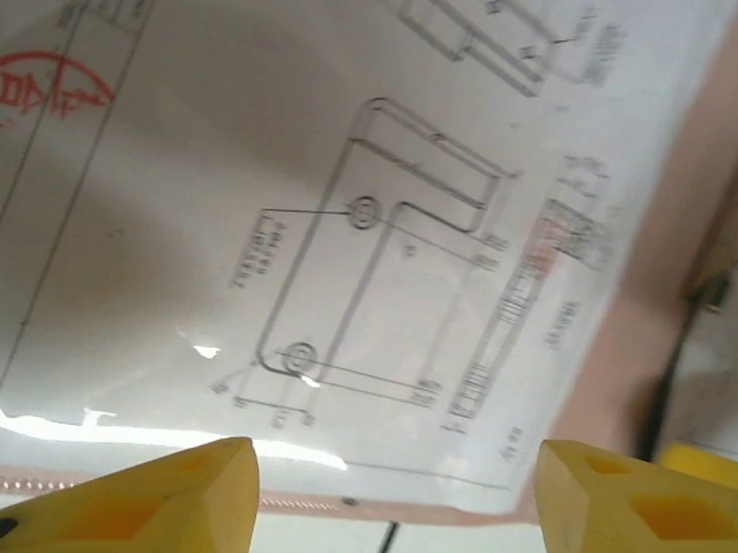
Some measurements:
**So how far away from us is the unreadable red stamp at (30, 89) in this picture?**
About 3.8 in.

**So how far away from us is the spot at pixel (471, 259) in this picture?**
About 6.1 in.

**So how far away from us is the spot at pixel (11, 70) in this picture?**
About 3.7 in.

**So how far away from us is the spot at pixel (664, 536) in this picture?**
About 2.8 in.

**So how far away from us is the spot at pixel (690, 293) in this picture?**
About 8.4 in.

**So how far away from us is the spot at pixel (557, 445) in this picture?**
About 3.4 in.

